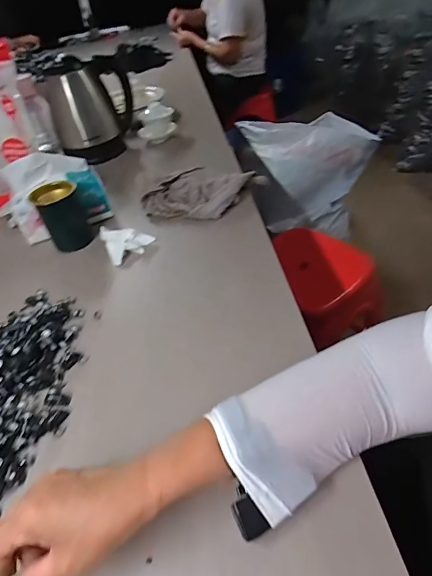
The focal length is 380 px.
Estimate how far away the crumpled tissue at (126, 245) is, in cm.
64.2
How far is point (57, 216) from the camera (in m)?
0.630
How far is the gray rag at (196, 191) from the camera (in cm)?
70.6
